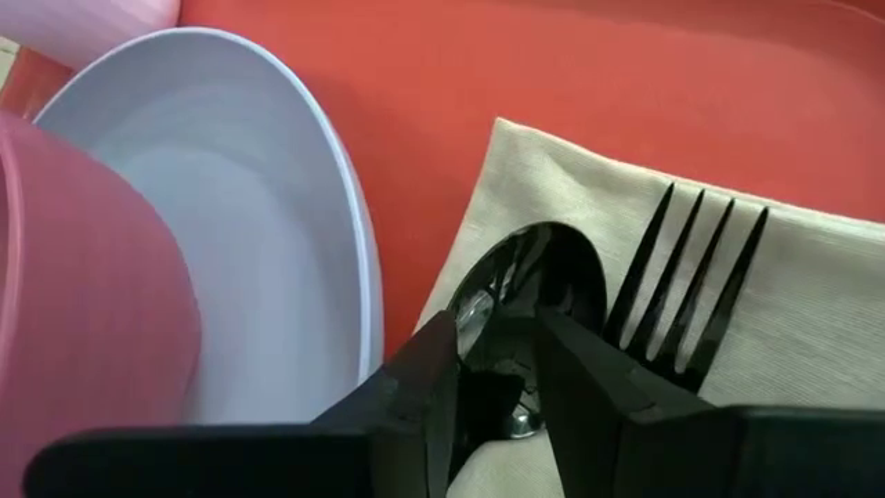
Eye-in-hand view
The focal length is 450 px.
**Were the fork seen at [676, 340] and the dark spoon seen at [533, 277] swapped, would the camera then see the dark spoon seen at [533, 277] to the left or right of the fork seen at [676, 340]?**
right

**Which sideways direction, right or left, would bring the gripper nearer to the fork seen at [676, 340] as the camera sees it?**
right

